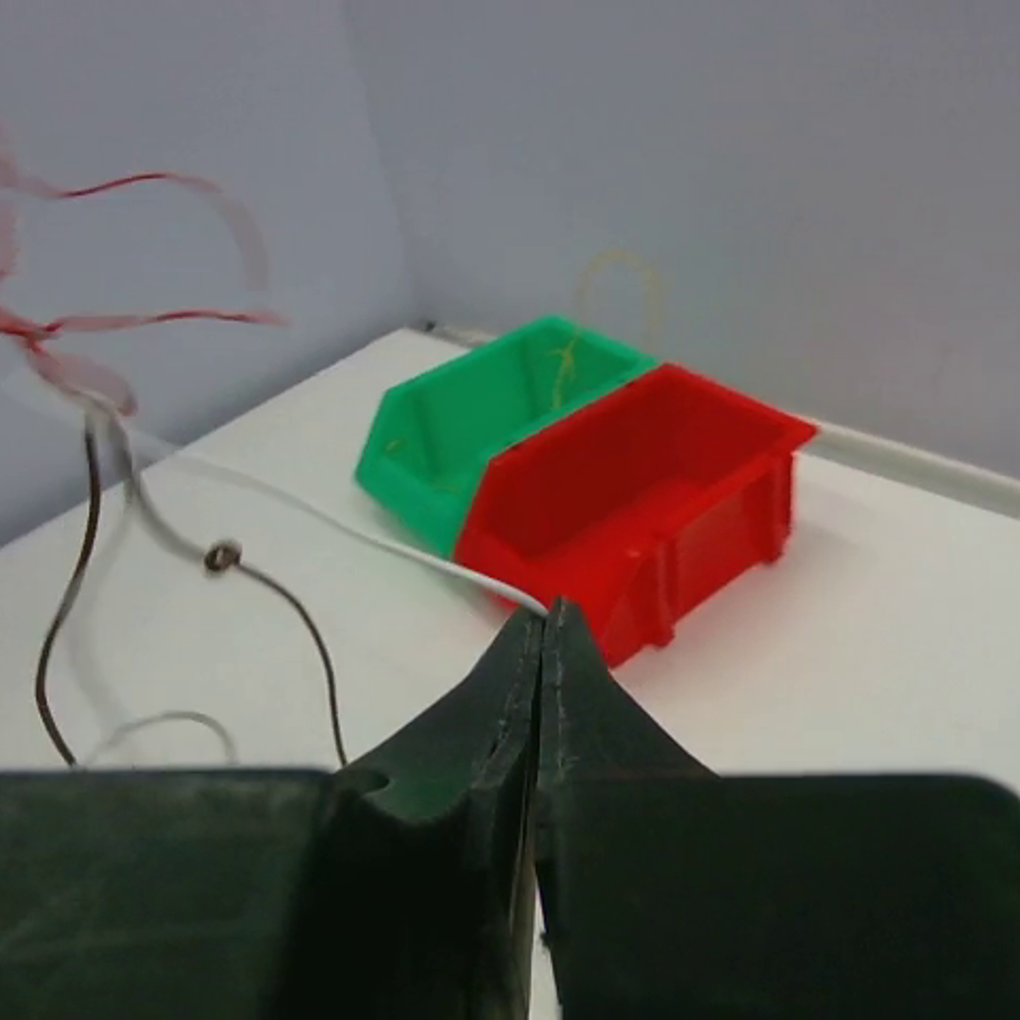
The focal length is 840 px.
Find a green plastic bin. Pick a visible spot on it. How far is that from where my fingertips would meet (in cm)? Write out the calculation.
Where the fingertips would meet: pixel (548, 625), depth: about 14.9 cm
Green plastic bin: pixel (449, 419), depth: about 57.6 cm
Forward = object depth - fingertip depth = 57.6 - 14.9 = 42.7 cm
Right of the fingertips: about -8.2 cm
Down from the fingertips: about -8.5 cm
Total distance = sqrt(forward^2 + right^2 + down^2) = sqrt(42.7^2 + (-8.2)^2 + (-8.5)^2) = 44.3 cm
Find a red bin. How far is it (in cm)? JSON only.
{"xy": [642, 500], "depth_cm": 53.9}
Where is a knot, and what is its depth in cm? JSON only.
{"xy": [226, 553], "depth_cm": 55.5}
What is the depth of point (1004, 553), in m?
0.470
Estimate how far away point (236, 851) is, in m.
0.032
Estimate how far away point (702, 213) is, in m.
0.575
